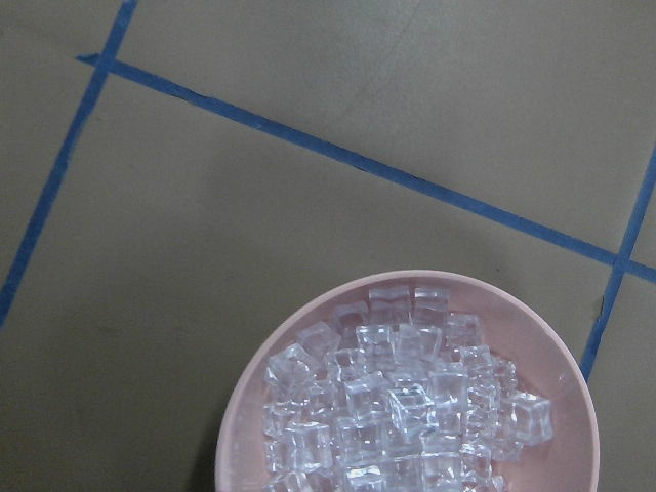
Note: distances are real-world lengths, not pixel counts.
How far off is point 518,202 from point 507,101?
0.07m

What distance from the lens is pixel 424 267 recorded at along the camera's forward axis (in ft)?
1.14

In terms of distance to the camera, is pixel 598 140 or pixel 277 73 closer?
pixel 277 73

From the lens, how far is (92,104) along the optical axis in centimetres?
32.6

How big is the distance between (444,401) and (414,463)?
4.2 cm

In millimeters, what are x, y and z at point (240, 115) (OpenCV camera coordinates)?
(-63, -91, 335)

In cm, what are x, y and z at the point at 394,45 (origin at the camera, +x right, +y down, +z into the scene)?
(4.7, -14.5, 34.6)

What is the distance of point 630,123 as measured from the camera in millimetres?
362

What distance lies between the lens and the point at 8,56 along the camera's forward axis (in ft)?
1.05

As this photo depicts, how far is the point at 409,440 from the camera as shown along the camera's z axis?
28.5 cm

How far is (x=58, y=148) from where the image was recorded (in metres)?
0.32

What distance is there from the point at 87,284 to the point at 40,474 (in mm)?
132

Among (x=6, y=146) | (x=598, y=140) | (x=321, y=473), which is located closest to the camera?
(x=321, y=473)

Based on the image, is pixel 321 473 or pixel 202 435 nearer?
pixel 321 473

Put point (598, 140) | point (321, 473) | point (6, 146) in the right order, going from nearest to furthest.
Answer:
point (321, 473) < point (6, 146) < point (598, 140)

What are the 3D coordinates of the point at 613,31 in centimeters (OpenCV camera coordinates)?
(21.8, -16.4, 36.2)

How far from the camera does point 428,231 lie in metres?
0.35

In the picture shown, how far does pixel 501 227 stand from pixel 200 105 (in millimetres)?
235

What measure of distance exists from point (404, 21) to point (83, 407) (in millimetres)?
355

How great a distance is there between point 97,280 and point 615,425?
0.40m

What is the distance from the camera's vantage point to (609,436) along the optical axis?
0.36 meters

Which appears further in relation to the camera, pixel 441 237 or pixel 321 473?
pixel 441 237

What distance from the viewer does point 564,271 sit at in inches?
14.03
